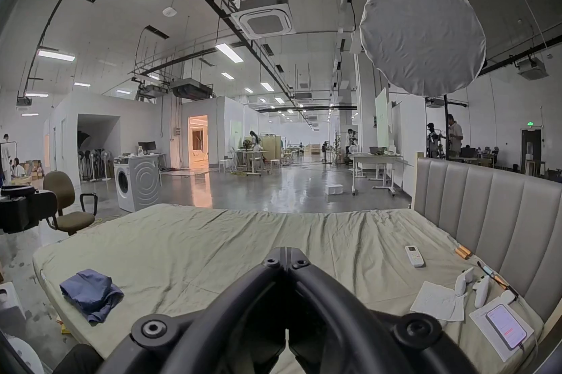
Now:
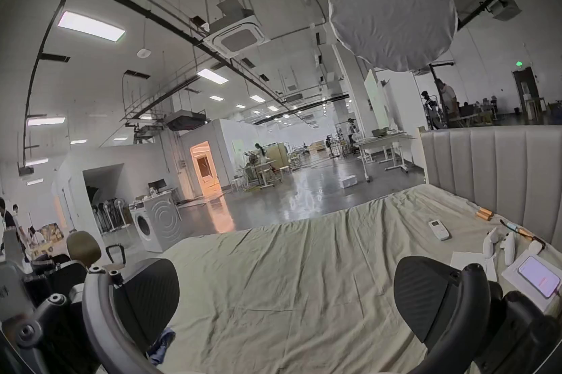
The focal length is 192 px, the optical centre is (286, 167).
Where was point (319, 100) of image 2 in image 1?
[326, 105]
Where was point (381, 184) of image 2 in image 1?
[365, 200]
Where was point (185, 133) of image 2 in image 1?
[188, 102]
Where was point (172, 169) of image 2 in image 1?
[165, 134]
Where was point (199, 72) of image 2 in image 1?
[217, 45]
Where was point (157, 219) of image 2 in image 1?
[138, 179]
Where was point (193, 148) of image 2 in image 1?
[191, 118]
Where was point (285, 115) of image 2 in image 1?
[290, 110]
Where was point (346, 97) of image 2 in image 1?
[354, 108]
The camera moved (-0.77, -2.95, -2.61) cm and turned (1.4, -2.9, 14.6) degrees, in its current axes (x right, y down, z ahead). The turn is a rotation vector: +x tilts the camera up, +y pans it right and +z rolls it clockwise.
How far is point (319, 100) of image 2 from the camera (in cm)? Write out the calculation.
Same point in image 1: (326, 105)
Lens distortion: small
With the camera's turn undone = (326, 105) rotated by (-1.4, 2.9, -14.6) degrees = (319, 100)
Shift in x = 319 - 319 = 0 px, too small to triangulate
Depth ≈ 792.9 cm
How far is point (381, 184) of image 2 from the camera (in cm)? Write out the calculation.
Same point in image 1: (365, 200)
Lens distortion: too large to triangulate
Depth ≈ 291.7 cm
